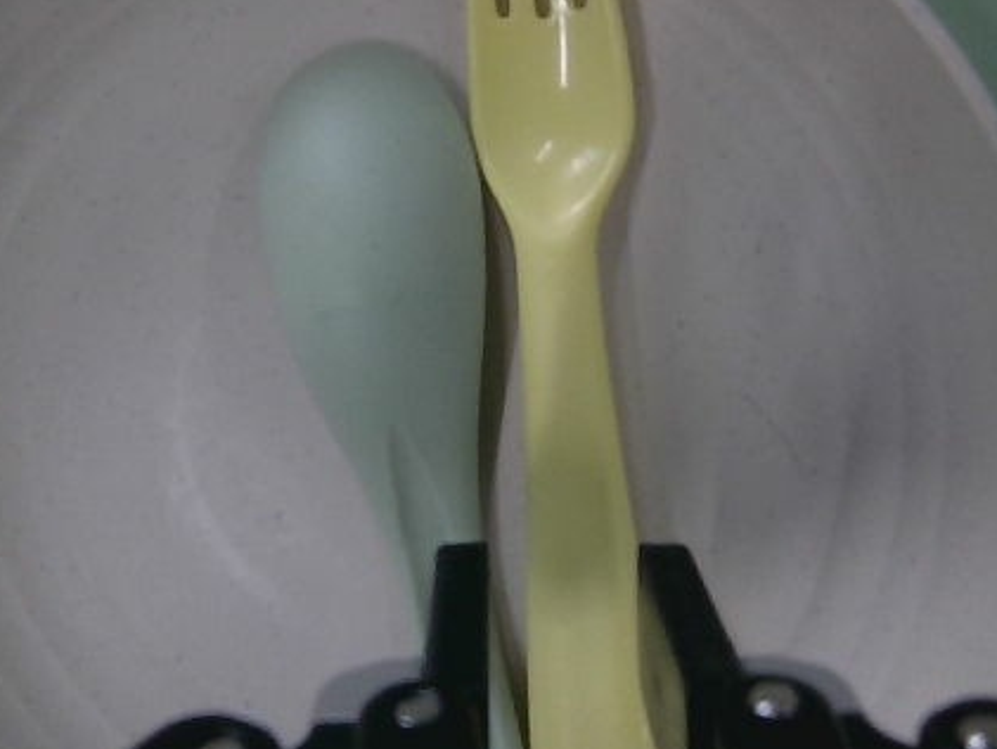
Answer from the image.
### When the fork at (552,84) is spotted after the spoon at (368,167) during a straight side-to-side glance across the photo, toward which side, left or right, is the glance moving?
right

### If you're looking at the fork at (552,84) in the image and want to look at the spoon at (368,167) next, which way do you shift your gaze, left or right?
left

